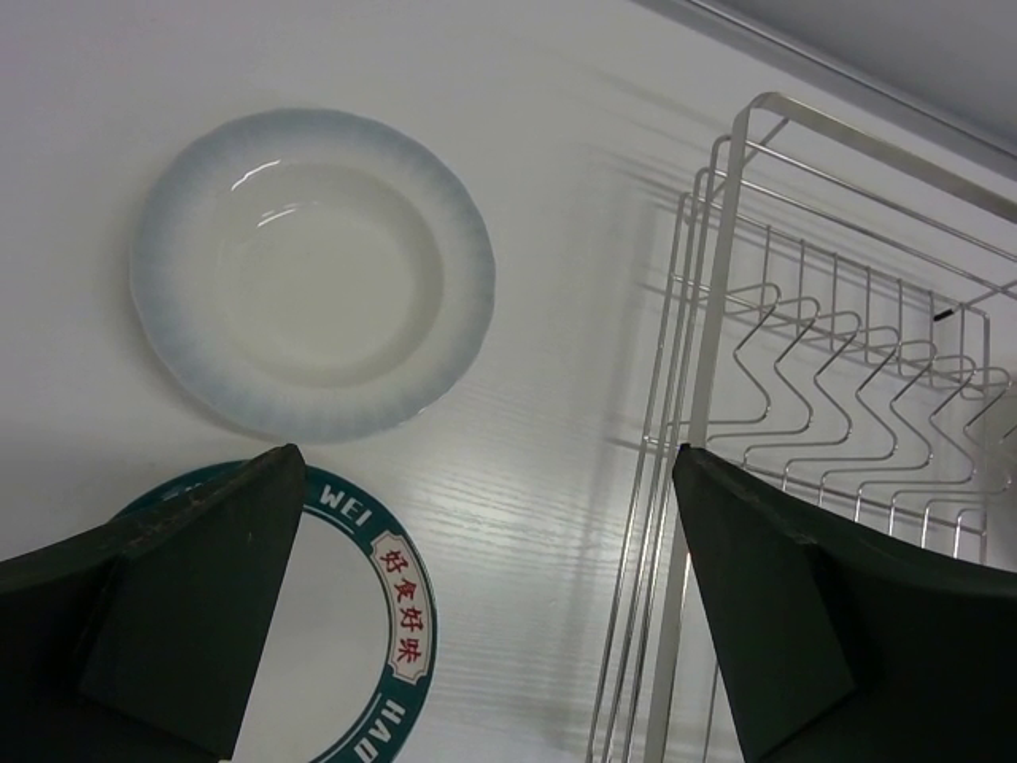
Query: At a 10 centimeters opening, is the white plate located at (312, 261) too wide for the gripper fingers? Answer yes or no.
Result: Yes
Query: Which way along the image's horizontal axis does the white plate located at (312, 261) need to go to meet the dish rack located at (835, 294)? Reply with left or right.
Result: Right
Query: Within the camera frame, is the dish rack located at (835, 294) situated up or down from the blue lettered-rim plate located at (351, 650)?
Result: Up
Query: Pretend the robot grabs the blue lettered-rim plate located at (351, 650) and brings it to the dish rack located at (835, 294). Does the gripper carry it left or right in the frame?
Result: Right
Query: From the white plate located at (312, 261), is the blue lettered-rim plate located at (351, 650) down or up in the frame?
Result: Down
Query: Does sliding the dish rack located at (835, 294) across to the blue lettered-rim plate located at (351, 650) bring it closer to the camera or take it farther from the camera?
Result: Closer
